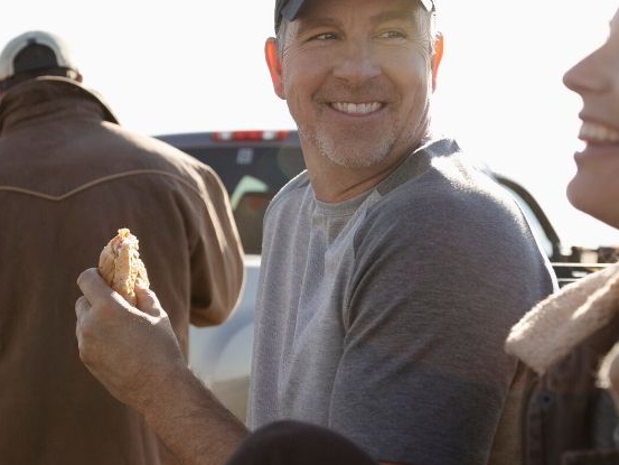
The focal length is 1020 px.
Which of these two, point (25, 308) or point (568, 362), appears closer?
point (568, 362)

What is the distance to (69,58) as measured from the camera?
3.15 metres

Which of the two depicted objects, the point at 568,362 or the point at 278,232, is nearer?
the point at 568,362

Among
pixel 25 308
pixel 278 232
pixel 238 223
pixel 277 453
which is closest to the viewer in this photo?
pixel 277 453

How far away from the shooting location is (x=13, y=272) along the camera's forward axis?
284 centimetres

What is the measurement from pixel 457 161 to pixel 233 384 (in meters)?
2.10

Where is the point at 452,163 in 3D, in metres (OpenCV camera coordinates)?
(0.25, -0.12, 1.88)

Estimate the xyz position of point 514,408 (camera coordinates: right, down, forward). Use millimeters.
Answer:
(324, 282, 1669)

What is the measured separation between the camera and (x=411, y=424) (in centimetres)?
156

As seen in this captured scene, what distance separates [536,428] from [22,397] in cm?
189

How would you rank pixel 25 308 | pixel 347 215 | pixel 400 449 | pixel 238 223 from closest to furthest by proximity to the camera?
1. pixel 400 449
2. pixel 347 215
3. pixel 25 308
4. pixel 238 223

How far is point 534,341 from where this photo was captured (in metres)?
1.38

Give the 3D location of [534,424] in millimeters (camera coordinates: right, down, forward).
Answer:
(284, 246, 1337)

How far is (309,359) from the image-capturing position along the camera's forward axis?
188cm

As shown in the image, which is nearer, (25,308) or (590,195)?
(590,195)

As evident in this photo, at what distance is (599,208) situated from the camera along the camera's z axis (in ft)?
4.25

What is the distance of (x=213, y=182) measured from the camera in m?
3.26

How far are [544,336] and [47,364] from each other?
5.98 feet

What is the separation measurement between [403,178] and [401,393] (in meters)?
0.47

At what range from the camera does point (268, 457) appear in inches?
49.3

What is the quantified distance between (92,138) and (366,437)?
1682 mm

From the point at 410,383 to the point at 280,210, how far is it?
3.02 feet

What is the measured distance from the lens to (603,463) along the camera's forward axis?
3.97 ft
